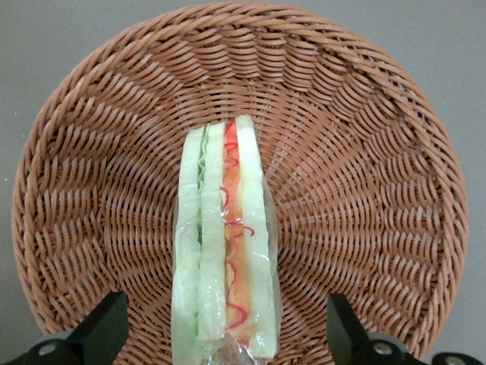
the basket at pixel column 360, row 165 left/right from fingers = right 91mm
Up or down in image to aim the jaws at the basket = up
remaining stroke from the gripper tips to the basket = 97mm
